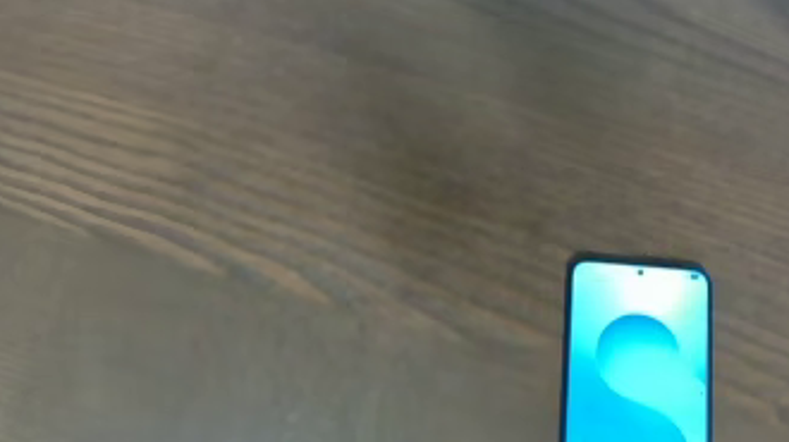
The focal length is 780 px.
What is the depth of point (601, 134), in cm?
43.8
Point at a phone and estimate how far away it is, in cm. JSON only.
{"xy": [637, 414], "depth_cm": 39.5}
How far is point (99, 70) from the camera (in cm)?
45.0
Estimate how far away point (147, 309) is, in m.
0.419
